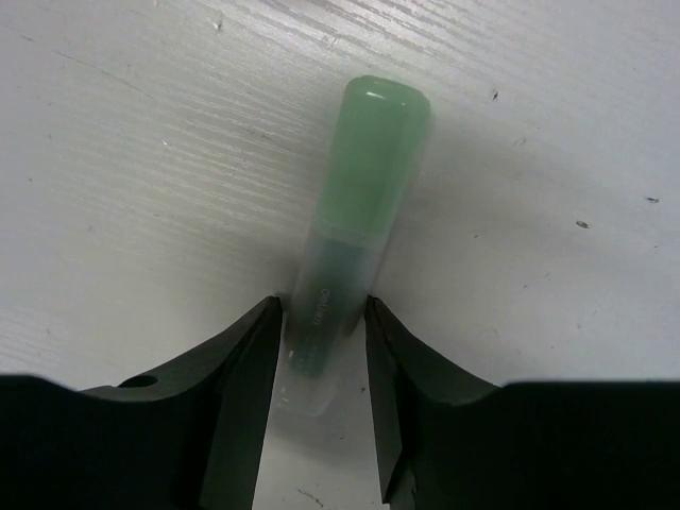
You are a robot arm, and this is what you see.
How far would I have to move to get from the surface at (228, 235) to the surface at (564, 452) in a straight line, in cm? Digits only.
12.5
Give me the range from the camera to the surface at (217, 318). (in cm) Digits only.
15.4
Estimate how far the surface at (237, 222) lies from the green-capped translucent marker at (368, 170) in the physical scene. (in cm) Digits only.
4.7
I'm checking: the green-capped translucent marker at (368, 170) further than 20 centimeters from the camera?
no
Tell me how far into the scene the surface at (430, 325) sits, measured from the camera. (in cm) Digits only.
15.1
